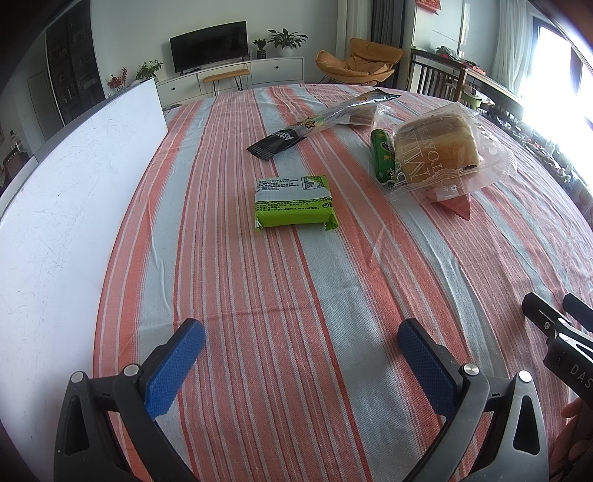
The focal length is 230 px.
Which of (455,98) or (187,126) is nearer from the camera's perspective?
(187,126)

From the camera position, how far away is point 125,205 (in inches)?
6.56

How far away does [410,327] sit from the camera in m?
0.095

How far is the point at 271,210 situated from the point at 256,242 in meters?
0.022

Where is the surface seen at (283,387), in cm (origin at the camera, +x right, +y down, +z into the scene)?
(-0.7, 6.2, 9.4)

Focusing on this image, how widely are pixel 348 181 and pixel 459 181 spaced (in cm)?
9.2

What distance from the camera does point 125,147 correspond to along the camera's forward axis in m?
0.170

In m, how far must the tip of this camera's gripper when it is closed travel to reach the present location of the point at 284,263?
0.032

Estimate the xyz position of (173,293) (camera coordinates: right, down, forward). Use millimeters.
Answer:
(-76, 24, 122)

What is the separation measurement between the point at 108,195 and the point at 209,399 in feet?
0.589

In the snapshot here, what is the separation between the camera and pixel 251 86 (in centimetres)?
197.8

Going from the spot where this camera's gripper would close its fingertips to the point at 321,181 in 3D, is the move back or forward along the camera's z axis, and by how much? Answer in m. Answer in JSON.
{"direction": "forward", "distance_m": 0.031}

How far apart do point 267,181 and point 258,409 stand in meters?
0.150

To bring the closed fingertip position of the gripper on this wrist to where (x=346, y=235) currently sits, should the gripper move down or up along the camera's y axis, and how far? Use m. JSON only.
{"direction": "up", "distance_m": 0.047}

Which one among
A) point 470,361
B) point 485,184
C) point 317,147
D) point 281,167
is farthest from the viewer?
point 317,147

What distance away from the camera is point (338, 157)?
0.207 meters

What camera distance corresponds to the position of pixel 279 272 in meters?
0.131

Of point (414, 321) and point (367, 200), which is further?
point (367, 200)

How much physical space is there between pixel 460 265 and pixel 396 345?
0.079 meters

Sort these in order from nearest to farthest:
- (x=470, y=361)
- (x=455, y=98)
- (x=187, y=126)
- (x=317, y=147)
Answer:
(x=470, y=361), (x=317, y=147), (x=187, y=126), (x=455, y=98)

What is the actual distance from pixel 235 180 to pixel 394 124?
251 millimetres

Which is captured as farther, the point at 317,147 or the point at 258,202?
the point at 317,147

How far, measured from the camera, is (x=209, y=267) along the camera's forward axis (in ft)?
0.438

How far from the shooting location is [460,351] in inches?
3.86

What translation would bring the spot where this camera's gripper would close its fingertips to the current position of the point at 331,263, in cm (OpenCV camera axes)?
(2.0, -3.0, 0.4)

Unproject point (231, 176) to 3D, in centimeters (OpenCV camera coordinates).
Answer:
(-6.1, -7.0, 18.9)

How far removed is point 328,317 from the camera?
0.115 metres
